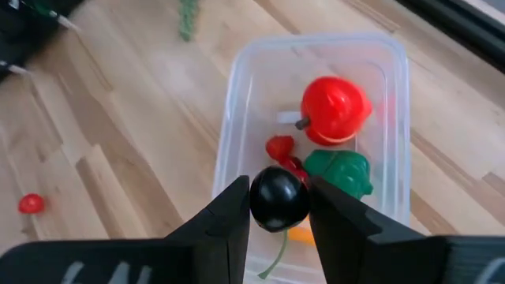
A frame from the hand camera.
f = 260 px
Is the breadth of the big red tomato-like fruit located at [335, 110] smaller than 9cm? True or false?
True.

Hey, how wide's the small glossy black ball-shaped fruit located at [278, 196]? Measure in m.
For the small glossy black ball-shaped fruit located at [278, 196], the width is 0.023m.

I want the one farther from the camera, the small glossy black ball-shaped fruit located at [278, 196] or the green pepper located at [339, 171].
Comparing how far the small glossy black ball-shaped fruit located at [278, 196] and the green pepper located at [339, 171] are from the camera, the farther is the green pepper.

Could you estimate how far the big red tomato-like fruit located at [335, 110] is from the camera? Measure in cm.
The depth of the big red tomato-like fruit located at [335, 110] is 20.3cm.

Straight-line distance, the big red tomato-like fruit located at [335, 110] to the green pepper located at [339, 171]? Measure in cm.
In the real scene, the big red tomato-like fruit located at [335, 110] and the green pepper located at [339, 171] are separated by 4.8cm, point to point.

